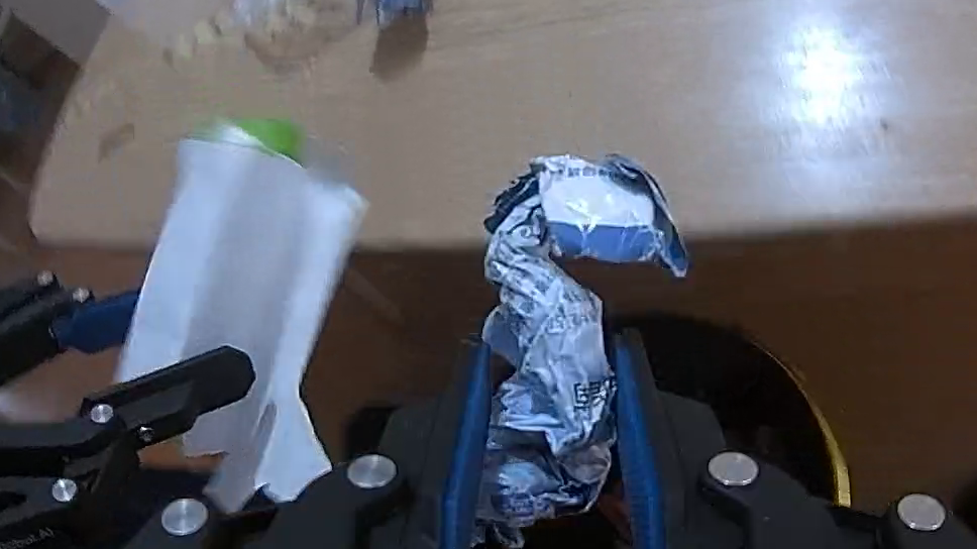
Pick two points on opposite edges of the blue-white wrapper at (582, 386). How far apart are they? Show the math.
Actual size ~ 6.8 cm
Endpoints: (580, 510), (588, 161)
Apparent size = sqrt((588 - 580)**2 + (510 - 161)**2) = 349 px
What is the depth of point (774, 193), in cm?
17.2
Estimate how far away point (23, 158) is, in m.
2.36
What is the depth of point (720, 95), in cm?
19.3
